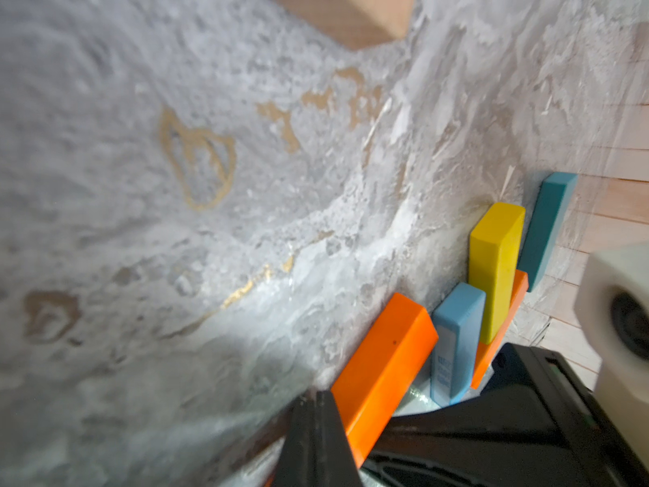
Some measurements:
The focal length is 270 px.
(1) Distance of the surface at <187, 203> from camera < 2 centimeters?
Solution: No.
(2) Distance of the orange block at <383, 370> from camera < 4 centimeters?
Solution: No.
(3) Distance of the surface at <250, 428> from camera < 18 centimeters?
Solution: Yes.
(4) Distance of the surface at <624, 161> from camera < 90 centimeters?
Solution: Yes.
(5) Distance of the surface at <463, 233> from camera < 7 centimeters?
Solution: No.
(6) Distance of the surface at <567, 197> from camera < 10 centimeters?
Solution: No.
